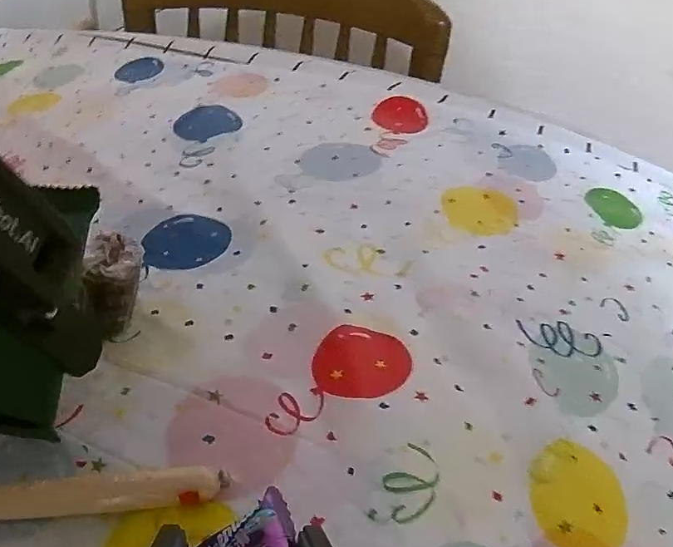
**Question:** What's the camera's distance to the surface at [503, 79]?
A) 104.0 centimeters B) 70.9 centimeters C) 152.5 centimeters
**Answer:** A)

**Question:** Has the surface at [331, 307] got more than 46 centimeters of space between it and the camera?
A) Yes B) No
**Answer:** B)

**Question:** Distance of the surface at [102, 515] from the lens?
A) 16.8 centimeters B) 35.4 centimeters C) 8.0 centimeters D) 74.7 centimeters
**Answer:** A)

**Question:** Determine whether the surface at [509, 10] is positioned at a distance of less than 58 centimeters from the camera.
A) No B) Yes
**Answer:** A)

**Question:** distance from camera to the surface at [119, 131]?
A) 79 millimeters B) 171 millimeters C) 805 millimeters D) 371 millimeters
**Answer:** D)

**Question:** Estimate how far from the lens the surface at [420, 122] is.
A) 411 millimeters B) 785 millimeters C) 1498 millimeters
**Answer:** A)

